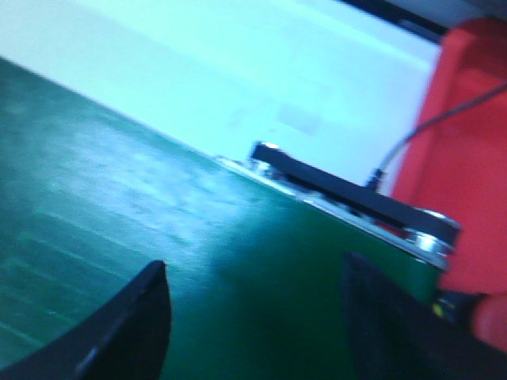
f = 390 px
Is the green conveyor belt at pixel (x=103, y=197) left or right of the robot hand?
Left

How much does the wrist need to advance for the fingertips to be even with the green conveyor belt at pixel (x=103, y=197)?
Roughly 8.7 centimeters

